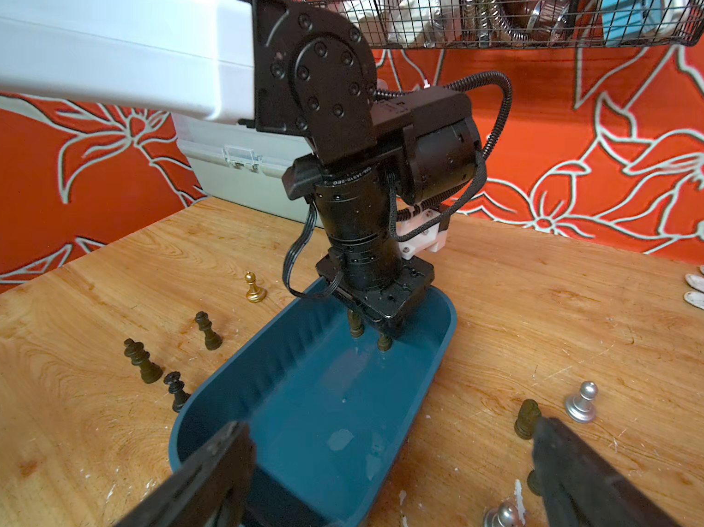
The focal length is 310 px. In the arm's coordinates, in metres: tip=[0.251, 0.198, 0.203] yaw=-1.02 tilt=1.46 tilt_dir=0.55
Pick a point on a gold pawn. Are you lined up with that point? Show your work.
Gold pawn: at (255, 295)
Spot straight below the gripper: below the picture
Offset right in the picture ≈ -0.205 m
Offset up in the picture ≈ 0.294 m
Picture right, in the arm's axes = (cos(yaw), sin(yaw)) = (cos(-1.02), sin(-1.02)) = (0.523, -0.852)
Picture up, in the arm's axes = (-sin(yaw), cos(yaw)) = (0.852, 0.523)
Move = offset right · picture right + offset up · picture up = -0.205 · (0.523, -0.852) + 0.294 · (0.852, 0.523) = (0.143, 0.328) m
New position = tip + move = (0.251, 0.198) + (0.143, 0.328) = (0.394, 0.526) m
Distance to move = √(0.143² + 0.328²) = 0.358 m
Lined up (within 0.02 m)? 0.358 ≥ 0.02, so no
